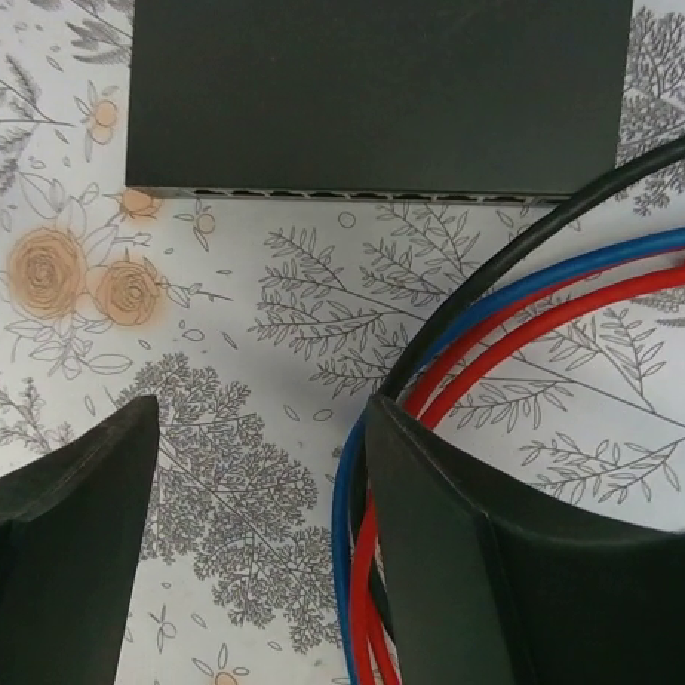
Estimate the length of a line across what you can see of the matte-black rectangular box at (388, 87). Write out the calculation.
True size ≈ 15.6 cm
Opposite edges: (131, 87), (621, 87)
Size in the image = 621 - 131 = 490 px
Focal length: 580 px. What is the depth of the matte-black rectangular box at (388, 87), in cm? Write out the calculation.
Depth = focal length * true size / size in the image = 580 * 15.6 / 490 = 18.5 cm
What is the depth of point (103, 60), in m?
0.237
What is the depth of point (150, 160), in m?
0.206
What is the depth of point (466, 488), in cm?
8.7
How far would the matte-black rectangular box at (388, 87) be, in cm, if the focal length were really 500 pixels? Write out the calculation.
Depth = focal length * true size / size in the image = 500 * 15.6 / 490 = 15.9 cm
